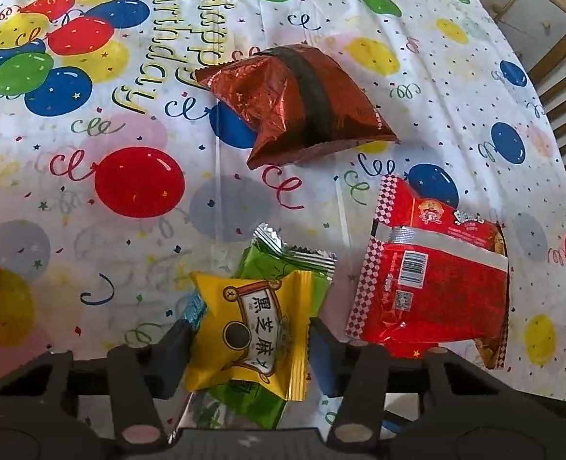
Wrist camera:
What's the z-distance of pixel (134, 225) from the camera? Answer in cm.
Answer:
About 17.9 centimeters.
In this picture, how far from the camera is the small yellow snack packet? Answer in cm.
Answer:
About 13.9 centimeters.
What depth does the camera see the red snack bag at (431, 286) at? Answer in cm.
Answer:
About 18.6 centimeters.
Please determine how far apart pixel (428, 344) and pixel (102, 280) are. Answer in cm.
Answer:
About 17.7 centimeters.
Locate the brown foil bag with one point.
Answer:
(300, 103)
